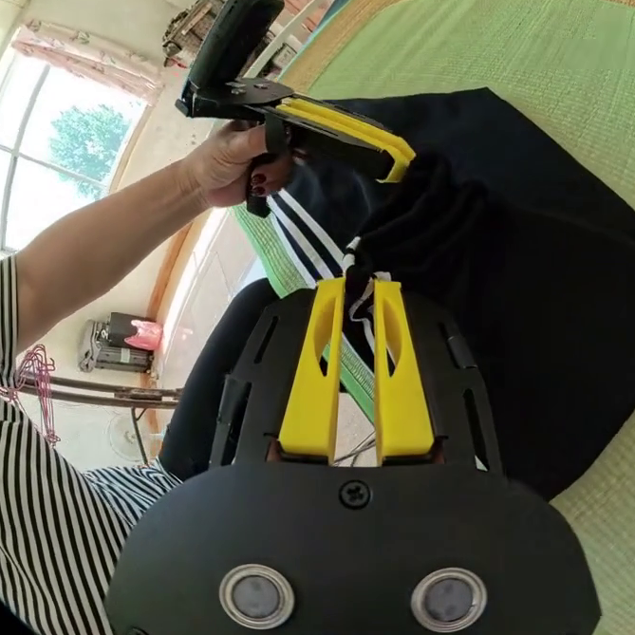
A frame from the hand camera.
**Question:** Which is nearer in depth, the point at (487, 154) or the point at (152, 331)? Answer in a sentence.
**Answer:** Comparing the point at (487, 154) with the point at (152, 331), the nearer to the camera is the point at (487, 154).

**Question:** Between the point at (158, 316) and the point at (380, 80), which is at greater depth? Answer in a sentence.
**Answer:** Of the pair the point at (158, 316) and the point at (380, 80), the one farther out is the point at (158, 316).

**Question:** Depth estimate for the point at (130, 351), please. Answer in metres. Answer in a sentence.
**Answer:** Looking through the camera, the point at (130, 351) is about 2.95 m away.

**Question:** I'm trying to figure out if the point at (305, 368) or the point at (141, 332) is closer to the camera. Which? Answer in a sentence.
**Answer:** Of the point at (305, 368) and the point at (141, 332), the one in front from the camera's view is the point at (305, 368).

